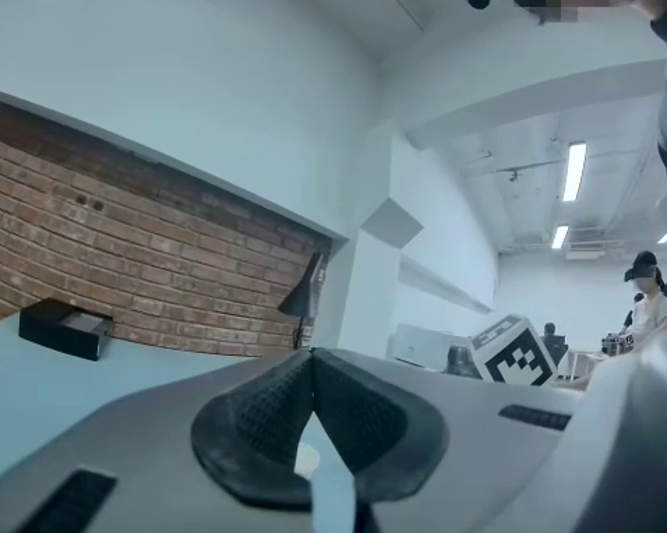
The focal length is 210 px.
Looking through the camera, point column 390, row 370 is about 87 millimetres away.
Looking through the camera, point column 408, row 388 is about 68 millimetres away.
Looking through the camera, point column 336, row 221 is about 1031 millimetres away.
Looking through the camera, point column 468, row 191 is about 2693 millimetres away.
